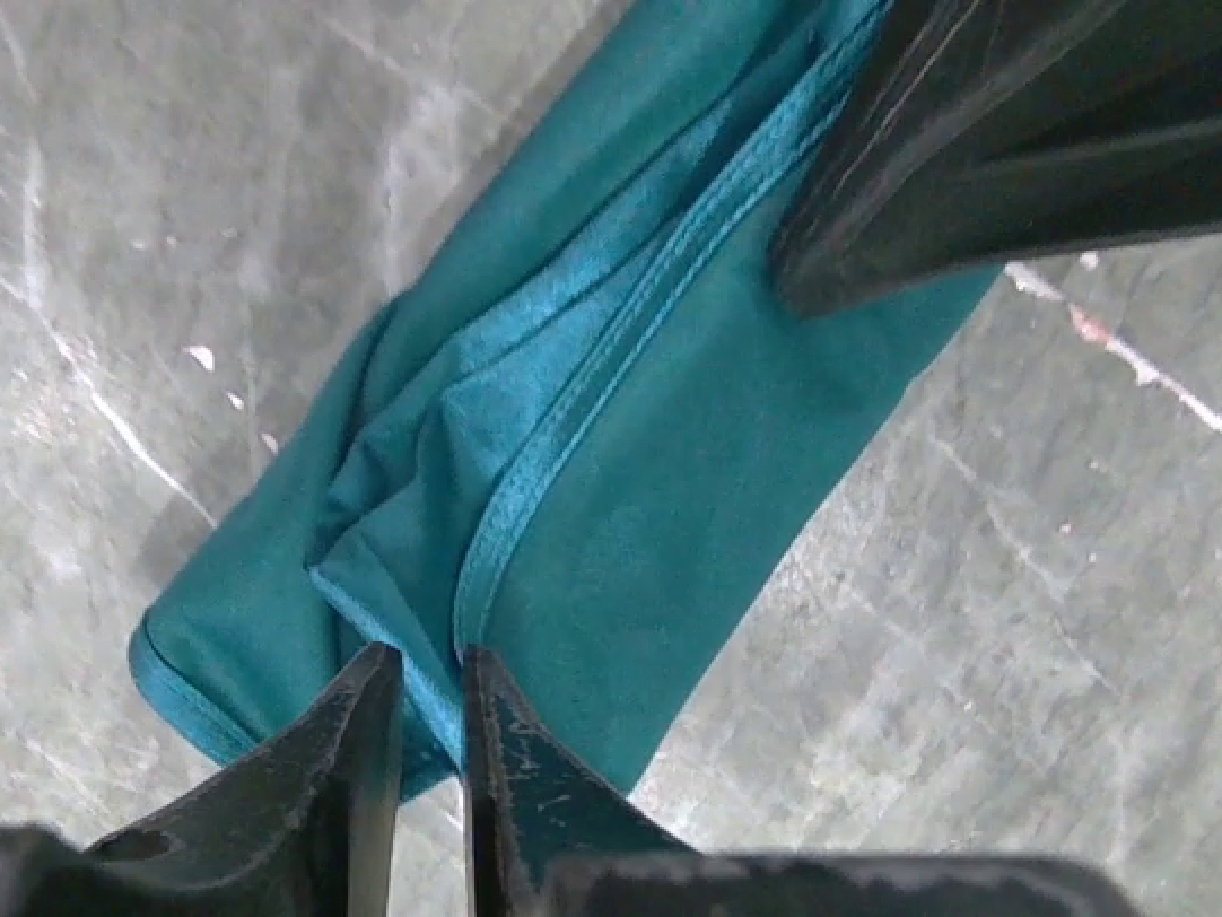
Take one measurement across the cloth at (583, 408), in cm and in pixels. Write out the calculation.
Real size: about 8.8 cm
Endpoints: (418, 282), (779, 557)
Size in the image = sqrt((779 - 418)^2 + (557 - 282)^2) = 454 px
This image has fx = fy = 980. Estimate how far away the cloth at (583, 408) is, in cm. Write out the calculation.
Depth = focal length * real size / size in the image = 980 * 8.8 / 454 = 19.0 cm
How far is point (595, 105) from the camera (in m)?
0.167
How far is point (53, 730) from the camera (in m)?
0.223
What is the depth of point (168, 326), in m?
0.191
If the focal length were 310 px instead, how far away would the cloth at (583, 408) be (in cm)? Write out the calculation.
Depth = focal length * real size / size in the image = 310 * 8.8 / 454 = 6.0 cm
